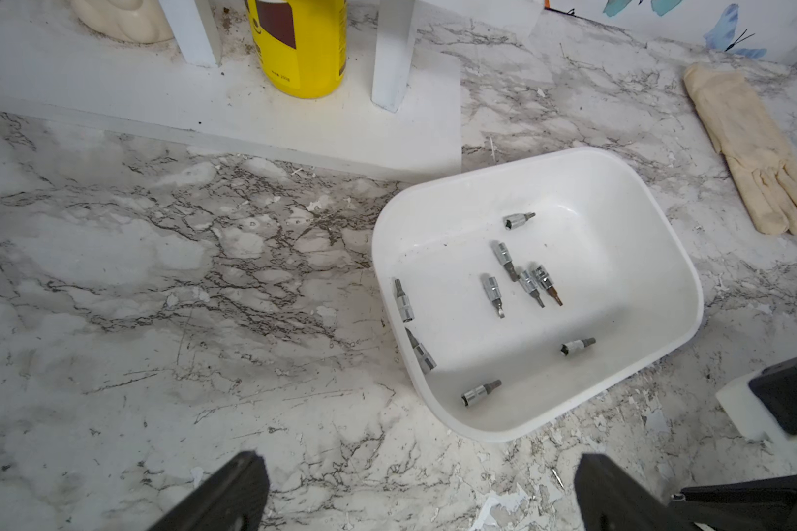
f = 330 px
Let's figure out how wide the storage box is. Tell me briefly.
Edge to edge, the storage box spans 16.6 cm.
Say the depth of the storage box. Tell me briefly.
The scene depth at the storage box is 31.5 cm.
